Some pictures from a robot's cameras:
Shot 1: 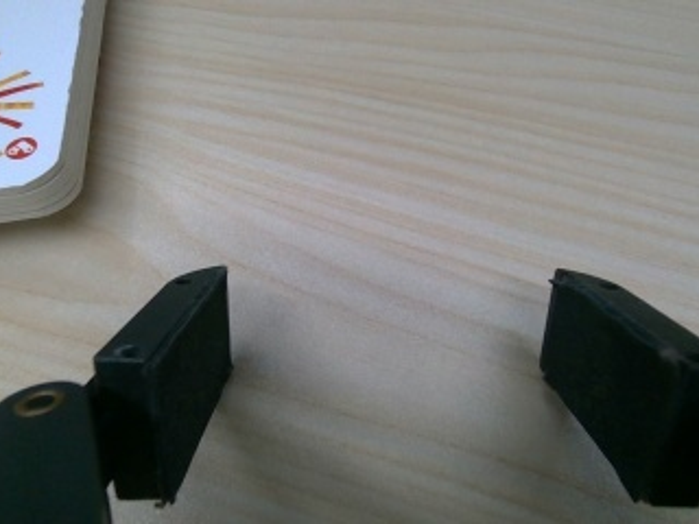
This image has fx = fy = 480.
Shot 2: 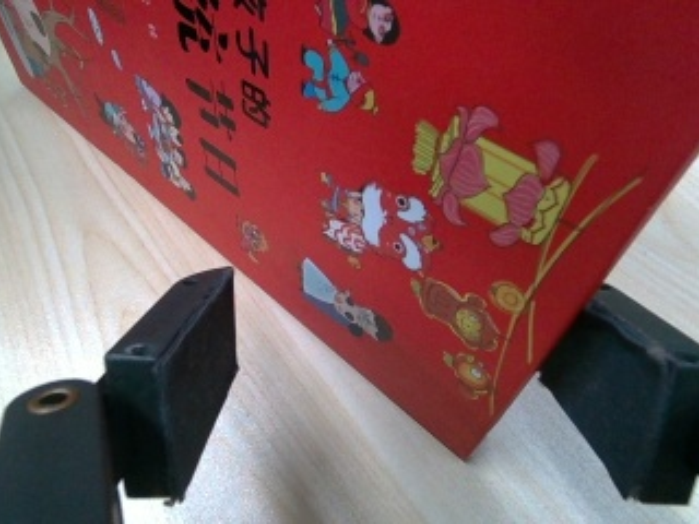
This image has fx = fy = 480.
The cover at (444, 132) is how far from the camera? 6.2 centimetres.
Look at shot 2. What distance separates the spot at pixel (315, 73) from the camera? 7.2 centimetres.
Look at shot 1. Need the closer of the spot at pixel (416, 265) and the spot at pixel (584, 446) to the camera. The spot at pixel (584, 446).
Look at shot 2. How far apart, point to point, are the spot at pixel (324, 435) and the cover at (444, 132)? 9.1 centimetres.
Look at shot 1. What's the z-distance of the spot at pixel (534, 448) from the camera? 9.6 centimetres.
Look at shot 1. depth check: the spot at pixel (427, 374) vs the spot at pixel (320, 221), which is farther The spot at pixel (320, 221).
